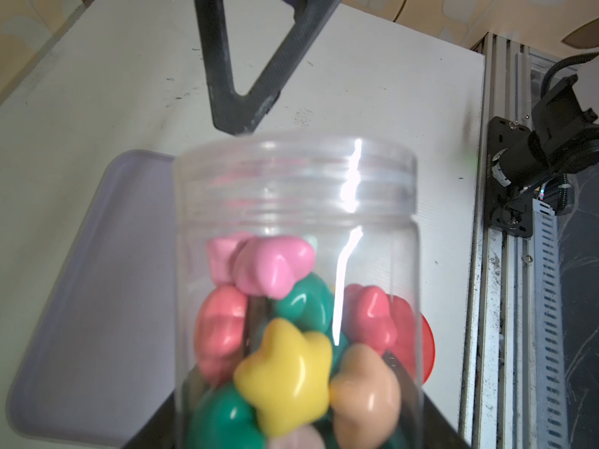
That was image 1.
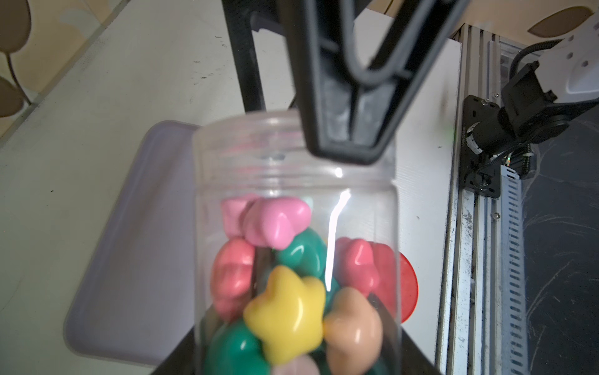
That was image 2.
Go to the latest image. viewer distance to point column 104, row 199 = 31 centimetres.
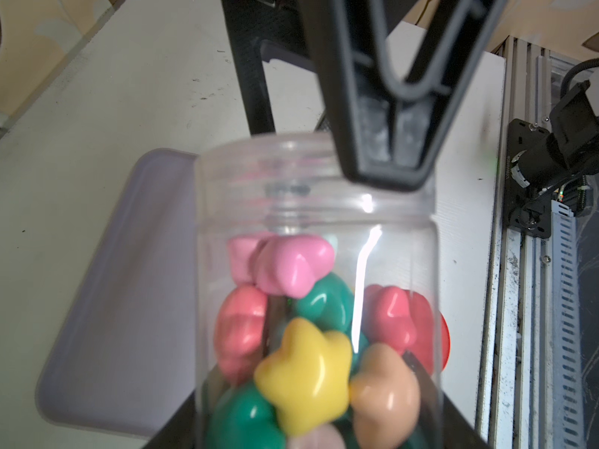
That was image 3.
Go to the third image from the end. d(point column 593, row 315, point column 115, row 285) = 63 centimetres.
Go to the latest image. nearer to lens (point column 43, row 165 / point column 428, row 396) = Point column 428, row 396.
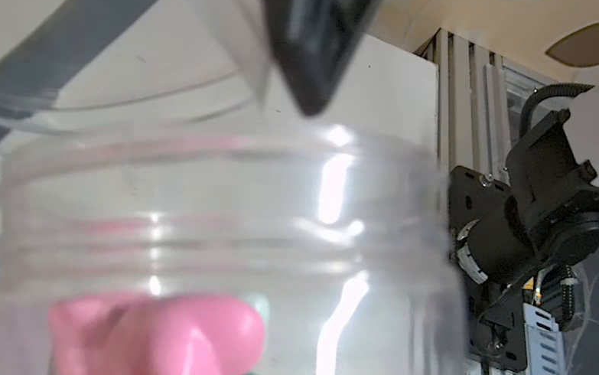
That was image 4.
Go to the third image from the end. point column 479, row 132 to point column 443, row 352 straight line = 34 centimetres.
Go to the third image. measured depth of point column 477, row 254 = 34 centimetres.
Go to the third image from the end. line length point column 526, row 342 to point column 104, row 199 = 65 centimetres.
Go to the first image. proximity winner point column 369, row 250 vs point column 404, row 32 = Point column 369, row 250.
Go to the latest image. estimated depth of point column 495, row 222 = 47 centimetres.
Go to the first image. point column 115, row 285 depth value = 30 centimetres.
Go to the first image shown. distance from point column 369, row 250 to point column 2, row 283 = 43 centimetres.
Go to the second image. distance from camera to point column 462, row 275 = 33 centimetres.
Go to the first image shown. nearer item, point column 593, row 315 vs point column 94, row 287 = Point column 94, row 287.
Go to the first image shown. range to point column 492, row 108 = 45 centimetres.
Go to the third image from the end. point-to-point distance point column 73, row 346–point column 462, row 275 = 54 centimetres.
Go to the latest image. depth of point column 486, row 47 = 72 centimetres.
